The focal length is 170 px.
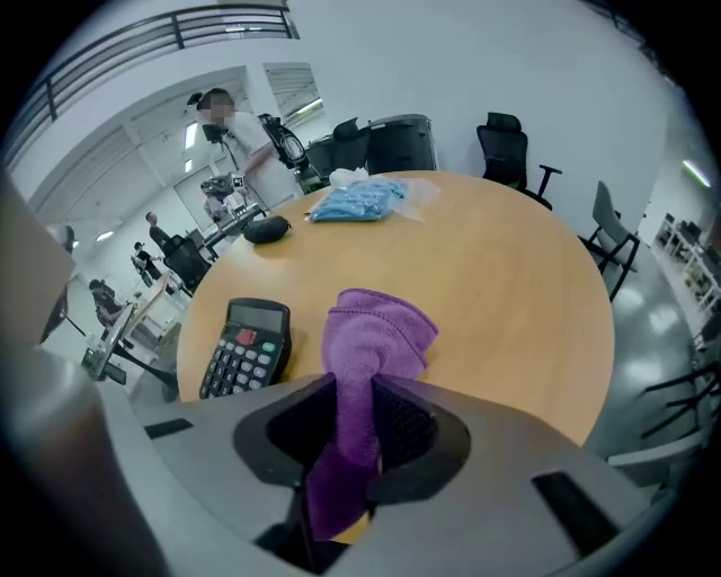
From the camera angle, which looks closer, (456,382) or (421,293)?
(456,382)

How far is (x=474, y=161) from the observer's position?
4.183ft

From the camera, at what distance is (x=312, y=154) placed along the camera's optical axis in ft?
5.155

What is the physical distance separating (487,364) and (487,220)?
0.298m

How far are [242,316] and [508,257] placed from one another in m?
0.389

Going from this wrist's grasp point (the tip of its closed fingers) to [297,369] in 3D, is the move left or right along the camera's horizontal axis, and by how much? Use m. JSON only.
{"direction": "left", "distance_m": 0.055}

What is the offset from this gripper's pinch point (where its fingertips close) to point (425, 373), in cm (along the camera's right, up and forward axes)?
(7.1, -2.2, 3.4)

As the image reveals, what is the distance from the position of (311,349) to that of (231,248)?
52.6cm

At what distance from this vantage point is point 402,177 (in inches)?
22.52

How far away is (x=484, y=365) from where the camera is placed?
12.9cm

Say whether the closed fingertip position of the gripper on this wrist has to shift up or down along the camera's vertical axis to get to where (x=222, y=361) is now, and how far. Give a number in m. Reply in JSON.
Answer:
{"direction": "down", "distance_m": 0.032}

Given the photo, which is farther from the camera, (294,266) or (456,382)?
(294,266)

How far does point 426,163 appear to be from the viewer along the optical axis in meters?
1.214

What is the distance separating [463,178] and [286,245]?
24.65 inches

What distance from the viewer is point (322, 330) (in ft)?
0.643

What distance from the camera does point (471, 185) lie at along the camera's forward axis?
0.421 meters

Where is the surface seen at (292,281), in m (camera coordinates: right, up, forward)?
(-0.107, 0.017, 0.276)

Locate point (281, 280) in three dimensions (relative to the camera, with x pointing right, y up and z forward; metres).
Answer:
(-0.132, 0.020, 0.287)

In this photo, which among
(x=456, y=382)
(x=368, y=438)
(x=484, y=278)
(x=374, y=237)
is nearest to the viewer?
(x=368, y=438)

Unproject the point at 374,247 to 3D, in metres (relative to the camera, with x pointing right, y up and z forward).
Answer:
(0.033, 0.076, 0.286)

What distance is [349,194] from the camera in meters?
0.398

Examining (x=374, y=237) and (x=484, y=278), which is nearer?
(x=484, y=278)

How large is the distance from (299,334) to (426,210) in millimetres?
357

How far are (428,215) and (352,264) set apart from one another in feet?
0.674

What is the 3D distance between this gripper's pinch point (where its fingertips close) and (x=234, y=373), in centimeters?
14.4

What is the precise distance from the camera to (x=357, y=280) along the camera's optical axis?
9.46 inches

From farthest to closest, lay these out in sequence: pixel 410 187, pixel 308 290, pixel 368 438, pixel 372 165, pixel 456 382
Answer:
pixel 372 165 > pixel 410 187 > pixel 308 290 > pixel 456 382 > pixel 368 438
